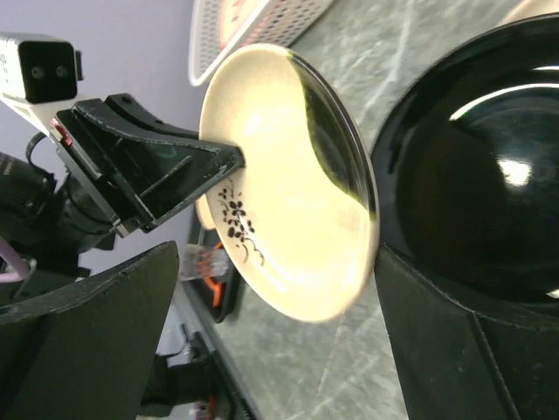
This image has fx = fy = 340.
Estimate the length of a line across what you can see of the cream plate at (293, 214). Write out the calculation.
Physical size: about 14.1 cm
Opposite edges: (234, 53), (341, 311)
Size in the image = sqrt((341 - 234)^2 + (311 - 53)^2) = 279 px
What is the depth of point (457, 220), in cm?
18.2
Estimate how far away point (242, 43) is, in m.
0.447
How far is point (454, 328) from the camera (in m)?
0.077
